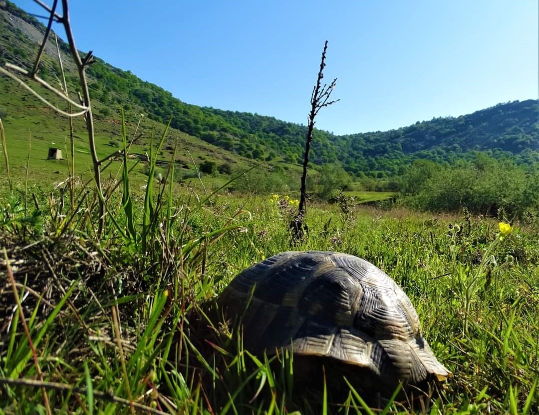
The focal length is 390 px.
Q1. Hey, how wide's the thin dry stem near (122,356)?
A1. The thin dry stem near (122,356): about 3 mm.

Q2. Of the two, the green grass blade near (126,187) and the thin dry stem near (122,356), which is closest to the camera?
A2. It's the thin dry stem.

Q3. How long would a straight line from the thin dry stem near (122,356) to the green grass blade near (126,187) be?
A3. Close to 220 mm.

